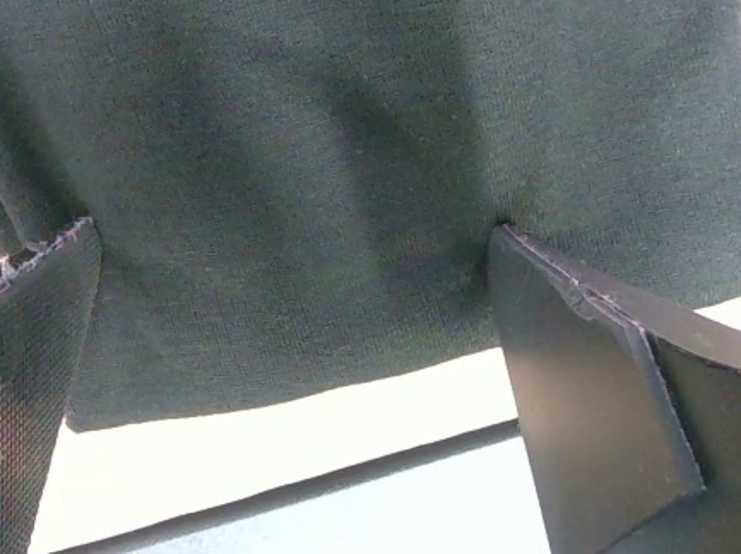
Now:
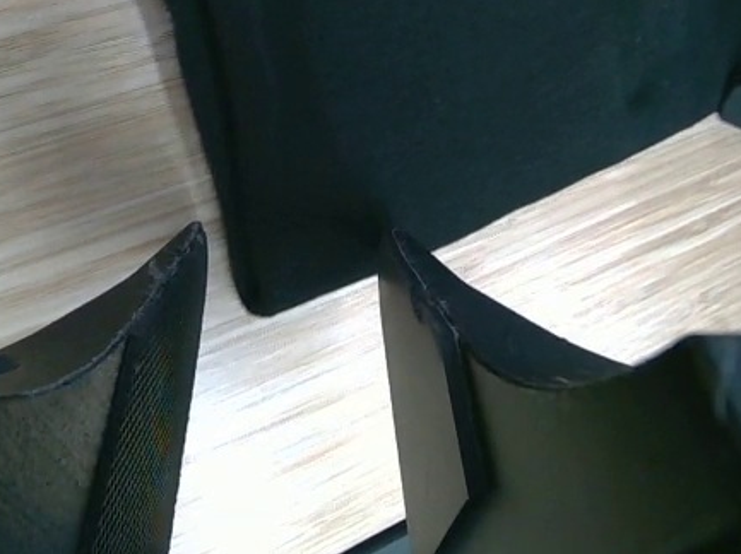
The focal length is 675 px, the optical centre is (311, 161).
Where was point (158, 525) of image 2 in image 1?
on the gripper
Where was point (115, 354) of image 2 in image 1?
on the gripper
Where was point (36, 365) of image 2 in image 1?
on the gripper
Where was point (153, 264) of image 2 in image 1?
on the gripper
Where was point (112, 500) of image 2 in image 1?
on the gripper
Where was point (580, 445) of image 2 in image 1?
on the gripper
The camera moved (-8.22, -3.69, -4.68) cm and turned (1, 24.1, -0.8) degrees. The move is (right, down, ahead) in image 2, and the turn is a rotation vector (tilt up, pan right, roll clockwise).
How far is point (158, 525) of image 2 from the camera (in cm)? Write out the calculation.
Match in image 1: it moves with the camera, so can't triangulate
Depth ≈ 10.1 cm
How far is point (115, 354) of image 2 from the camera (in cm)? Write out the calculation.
Match in image 1: it moves with the camera, so can't triangulate
Depth ≈ 7.9 cm
